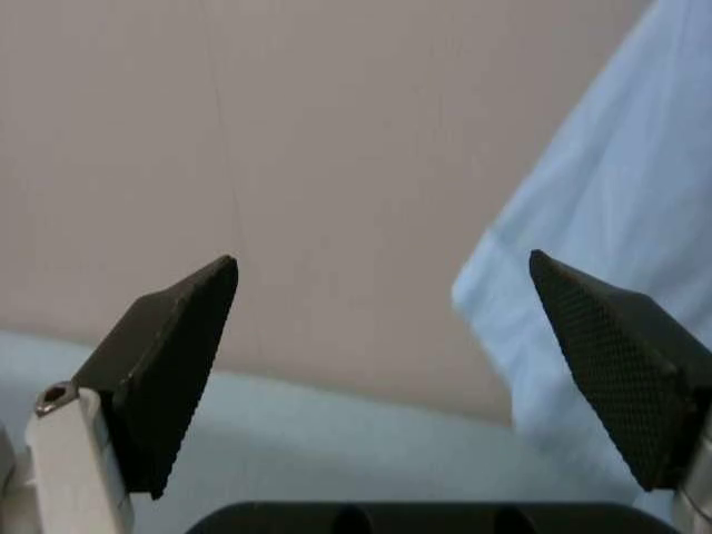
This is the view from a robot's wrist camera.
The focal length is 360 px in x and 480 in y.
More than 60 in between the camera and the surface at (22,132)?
No
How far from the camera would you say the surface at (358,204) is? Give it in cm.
55.3 cm
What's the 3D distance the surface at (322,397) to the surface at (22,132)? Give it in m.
0.670 m
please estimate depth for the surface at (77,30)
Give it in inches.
22.7 in
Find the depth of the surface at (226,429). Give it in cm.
68.1 cm
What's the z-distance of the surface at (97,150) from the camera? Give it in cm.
63.3 cm
